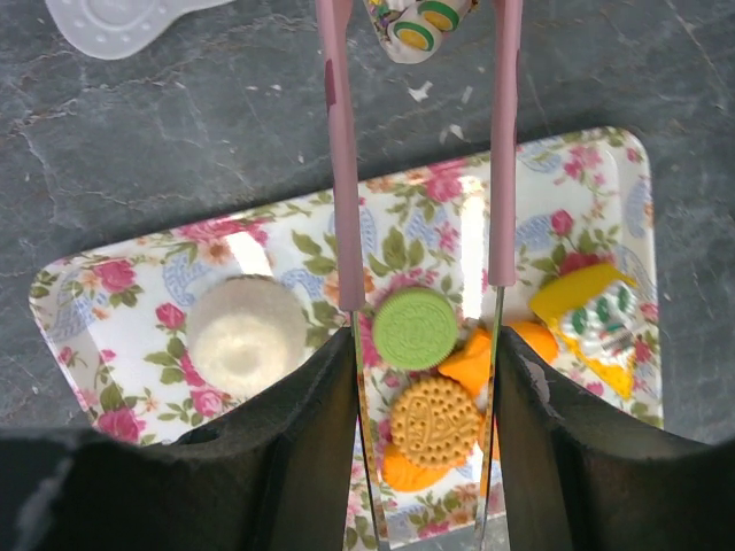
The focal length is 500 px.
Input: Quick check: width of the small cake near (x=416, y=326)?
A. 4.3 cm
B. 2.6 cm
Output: A
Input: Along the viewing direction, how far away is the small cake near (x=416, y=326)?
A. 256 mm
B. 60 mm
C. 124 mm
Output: A
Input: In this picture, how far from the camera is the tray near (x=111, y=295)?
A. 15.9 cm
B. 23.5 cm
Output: B
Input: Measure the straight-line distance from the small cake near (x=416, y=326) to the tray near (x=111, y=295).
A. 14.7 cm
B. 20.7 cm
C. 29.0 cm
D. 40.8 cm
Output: A
